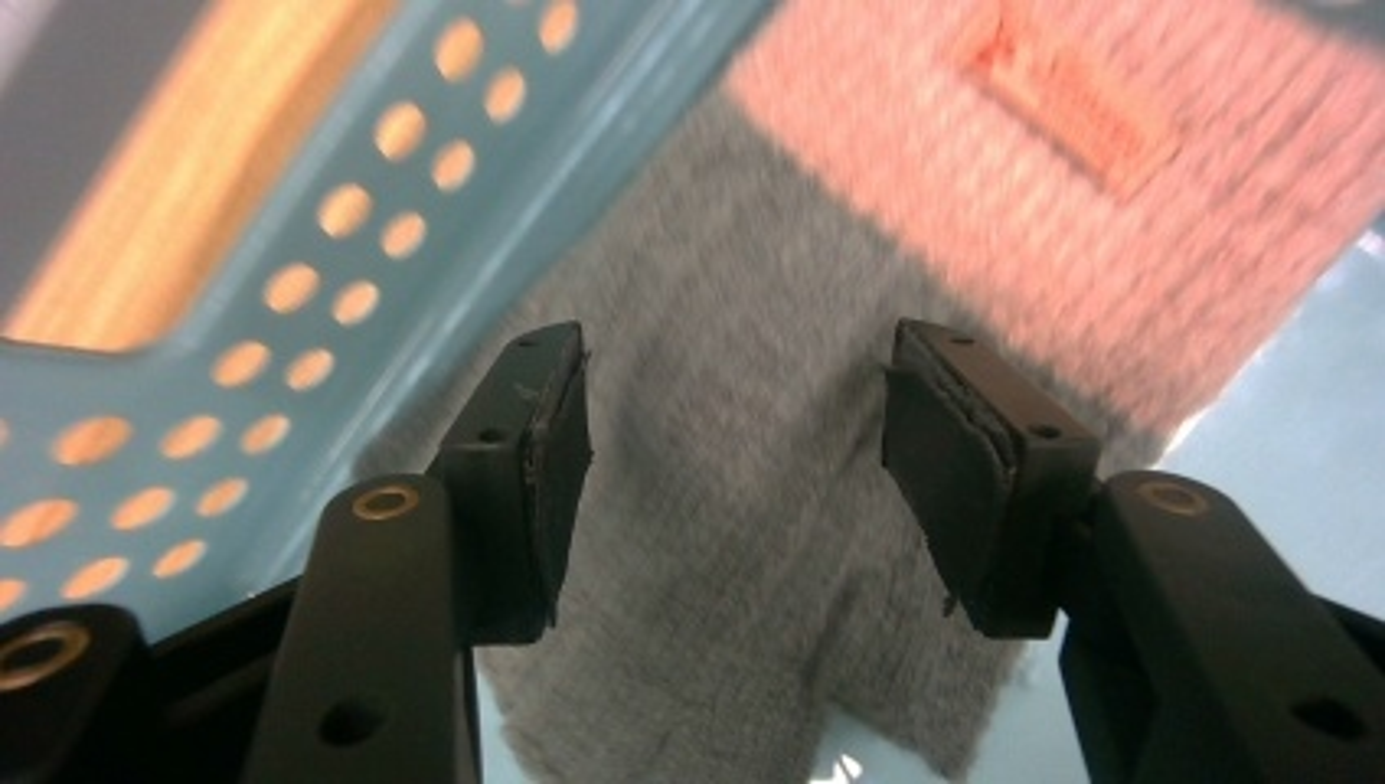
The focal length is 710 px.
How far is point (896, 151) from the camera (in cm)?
13.8
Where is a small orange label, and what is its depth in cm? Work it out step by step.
Position in the image: (1102, 122)
Edge pixels: (1039, 128), (1095, 59)
Span in pixels = sqrt((1095 - 1039)^2 + (128 - 59)^2) = 89 px
True span ≈ 1.6 cm
Depth = focal length * true span / span in pixels = 710 * 1.6 / 89 = 12.8 cm
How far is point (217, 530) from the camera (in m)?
0.134
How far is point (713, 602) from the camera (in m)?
0.131
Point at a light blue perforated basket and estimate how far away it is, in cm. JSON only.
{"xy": [142, 530], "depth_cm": 11.9}
